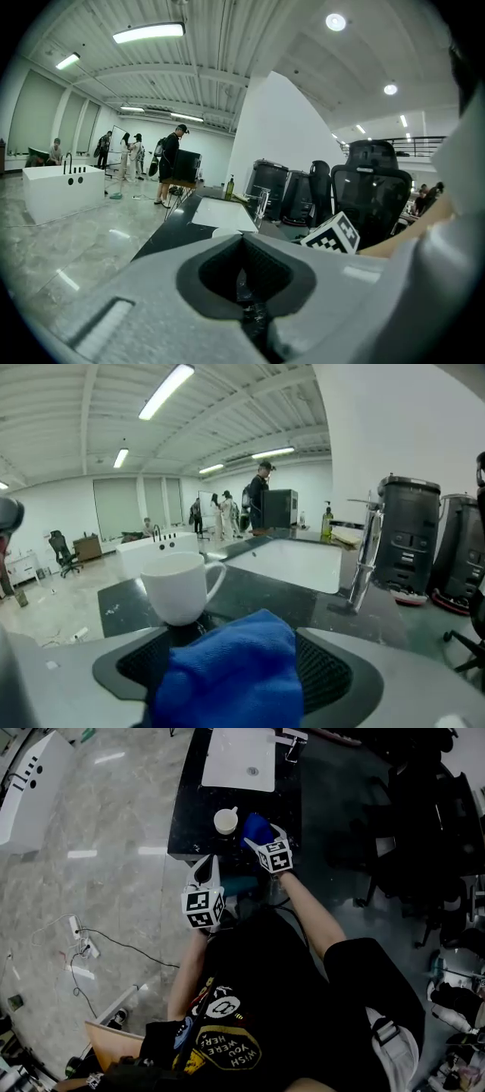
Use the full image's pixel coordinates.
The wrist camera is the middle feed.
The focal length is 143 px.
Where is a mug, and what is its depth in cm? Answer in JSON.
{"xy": [176, 586], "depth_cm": 15.1}
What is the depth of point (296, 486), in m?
3.994
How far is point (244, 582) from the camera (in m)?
0.288
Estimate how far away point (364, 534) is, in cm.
30.1
